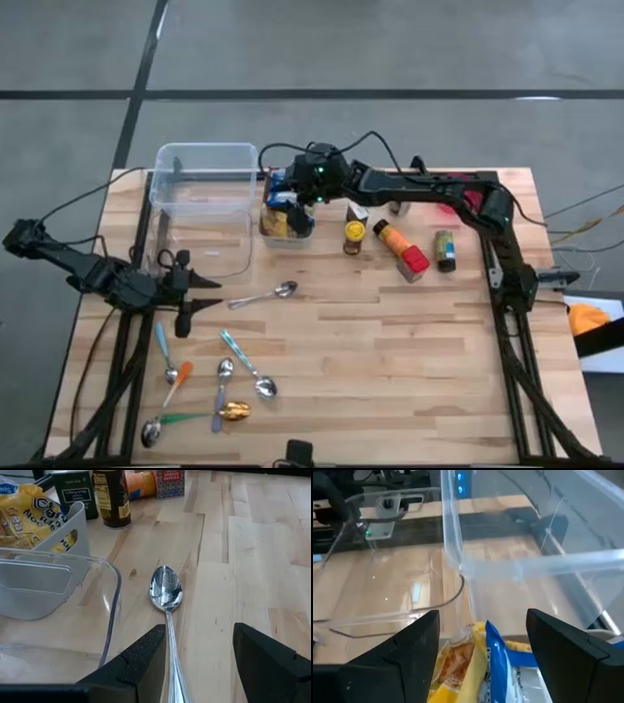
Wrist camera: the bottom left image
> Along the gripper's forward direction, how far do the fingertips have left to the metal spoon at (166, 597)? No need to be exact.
Roughly 15 cm.
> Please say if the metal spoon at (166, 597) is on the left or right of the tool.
Looks like left.
